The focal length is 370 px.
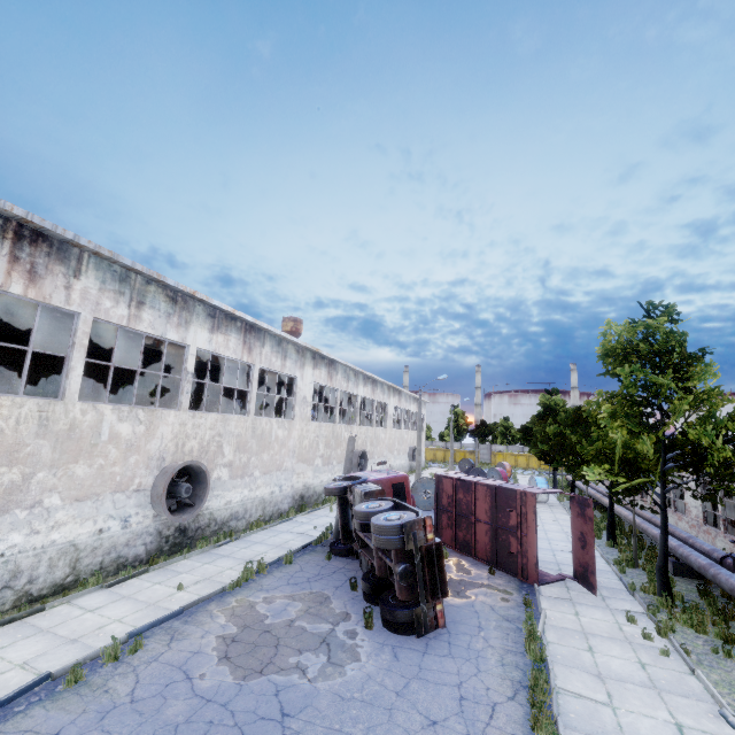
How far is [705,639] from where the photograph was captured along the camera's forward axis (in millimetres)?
9789

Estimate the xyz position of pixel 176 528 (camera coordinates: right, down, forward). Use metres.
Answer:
(-7.30, 6.16, 14.03)

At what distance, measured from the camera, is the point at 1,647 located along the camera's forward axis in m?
7.91

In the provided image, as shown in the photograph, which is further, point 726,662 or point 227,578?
point 227,578

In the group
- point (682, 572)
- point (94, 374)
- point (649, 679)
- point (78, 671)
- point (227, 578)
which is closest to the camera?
point (78, 671)

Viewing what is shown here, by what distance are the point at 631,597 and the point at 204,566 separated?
47.6 ft

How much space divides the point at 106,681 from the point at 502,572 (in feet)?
40.5

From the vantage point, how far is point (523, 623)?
9875 mm

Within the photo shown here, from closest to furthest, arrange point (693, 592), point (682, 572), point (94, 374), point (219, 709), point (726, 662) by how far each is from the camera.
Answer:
1. point (219, 709)
2. point (726, 662)
3. point (693, 592)
4. point (682, 572)
5. point (94, 374)

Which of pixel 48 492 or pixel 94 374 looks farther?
pixel 94 374

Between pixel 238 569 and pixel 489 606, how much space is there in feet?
27.6

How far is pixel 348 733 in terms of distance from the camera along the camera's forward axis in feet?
20.1

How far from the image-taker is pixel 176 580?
11.7 meters

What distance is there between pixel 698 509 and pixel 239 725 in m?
23.8

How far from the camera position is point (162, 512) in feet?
42.8

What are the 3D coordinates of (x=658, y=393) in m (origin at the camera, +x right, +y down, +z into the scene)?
(9.59, 0.85, 12.11)

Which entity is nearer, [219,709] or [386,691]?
[219,709]

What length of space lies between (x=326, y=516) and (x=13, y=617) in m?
14.2

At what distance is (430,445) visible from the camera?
249ft

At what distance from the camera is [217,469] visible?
1605cm

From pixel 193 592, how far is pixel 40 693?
4423mm

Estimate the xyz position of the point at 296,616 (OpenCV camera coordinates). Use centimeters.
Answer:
(-190, 668, 987)

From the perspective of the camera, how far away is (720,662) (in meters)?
8.77
